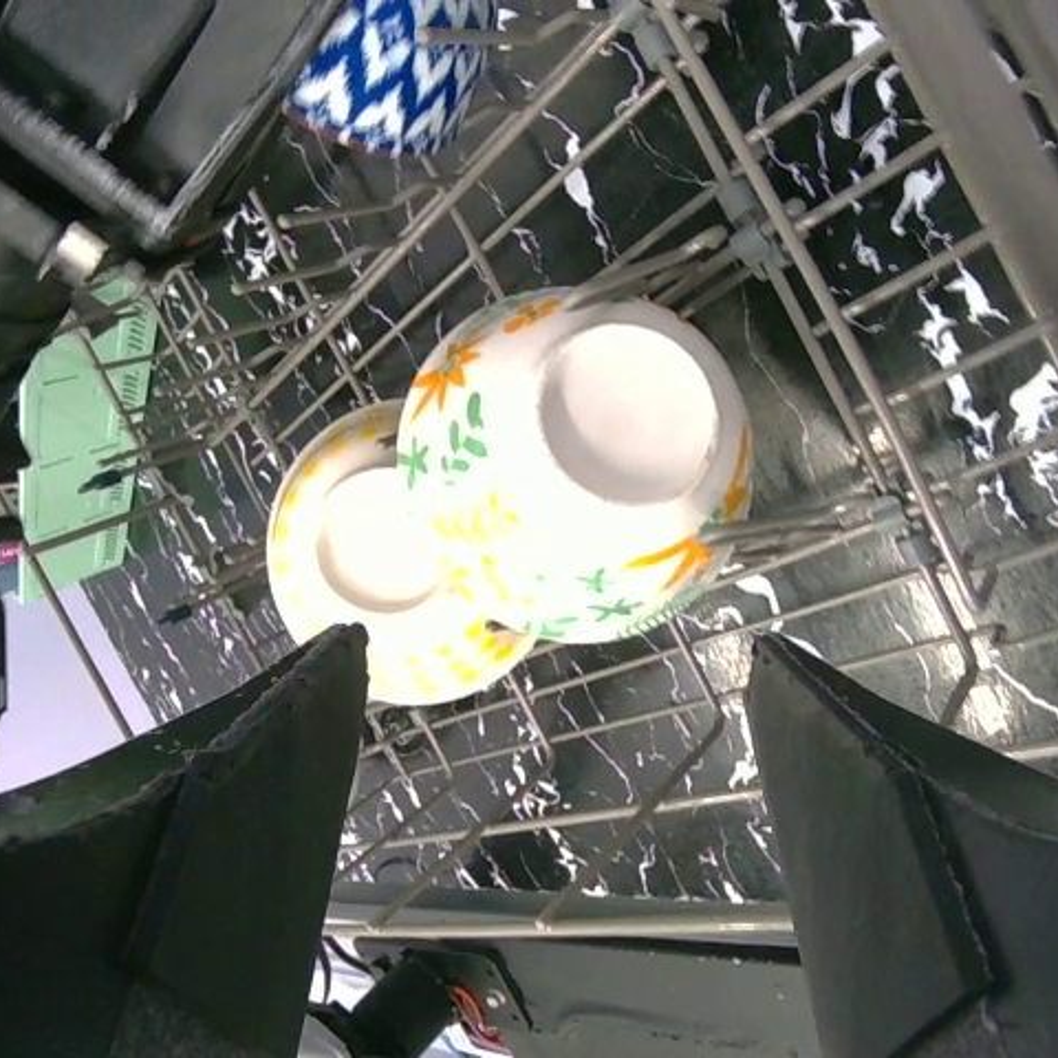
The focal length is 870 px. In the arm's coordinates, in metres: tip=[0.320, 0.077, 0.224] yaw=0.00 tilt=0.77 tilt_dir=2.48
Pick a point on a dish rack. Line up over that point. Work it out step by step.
Dish rack: pixel (911, 516)
Spot straight below the gripper: (922, 391)
Error right in the image: about 0.004 m
Error up in the image: about -0.048 m
Image right, in the arm's axes = (cos(yaw), sin(yaw)) = (cos(0.00), sin(0.00)) = (1.000, 0.000)
Image up, in the arm's axes = (-sin(yaw), cos(yaw)) = (0.000, 1.000)
Move = error right * image right + error up * image up = 0.004 * (1.000, 0.000) + (-0.048) * (0.000, 1.000) = (0.004, -0.048) m
New position = tip + move = (0.320, 0.077) + (0.004, -0.048) = (0.324, 0.029) m
Distance to move = sqrt(0.004^2 + (-0.048)^2) = 0.048 m
Lined up before the move (within 0.02 m)? 0.048 >= 0.02, so no
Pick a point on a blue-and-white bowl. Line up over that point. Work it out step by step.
Blue-and-white bowl: pixel (382, 89)
Spot straight below the gripper: (922, 391)
Error right in the image: about -0.118 m
Error up in the image: about 0.094 m
Image right, in the arm's axes = (cos(yaw), sin(yaw)) = (cos(0.00), sin(0.00)) = (1.000, 0.000)
Image up, in the arm's axes = (-sin(yaw), cos(yaw)) = (0.000, 1.000)
Move = error right * image right + error up * image up = -0.118 * (1.000, 0.000) + 0.094 * (0.000, 1.000) = (-0.118, 0.094) m
New position = tip + move = (0.320, 0.077) + (-0.118, 0.094) = (0.202, 0.171) m
Distance to move = sqrt((-0.118)^2 + 0.094^2) = 0.151 m
Lined up before the move (within 0.02 m)? 0.151 >= 0.02, so no
